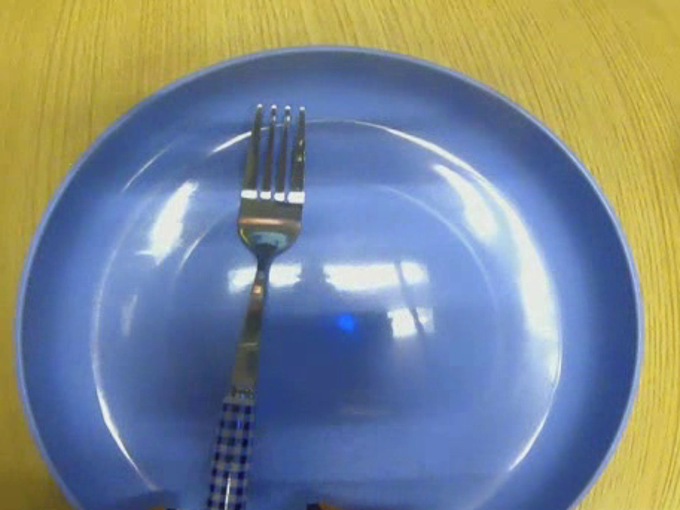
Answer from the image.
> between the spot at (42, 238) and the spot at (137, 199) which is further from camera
the spot at (137, 199)
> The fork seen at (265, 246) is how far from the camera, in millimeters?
about 162 millimetres
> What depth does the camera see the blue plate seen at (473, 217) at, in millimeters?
about 176 millimetres
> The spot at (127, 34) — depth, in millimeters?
about 187 millimetres
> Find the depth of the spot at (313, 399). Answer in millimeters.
about 159 millimetres
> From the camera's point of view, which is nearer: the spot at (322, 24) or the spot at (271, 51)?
the spot at (271, 51)
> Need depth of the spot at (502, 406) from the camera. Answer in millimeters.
about 166 millimetres
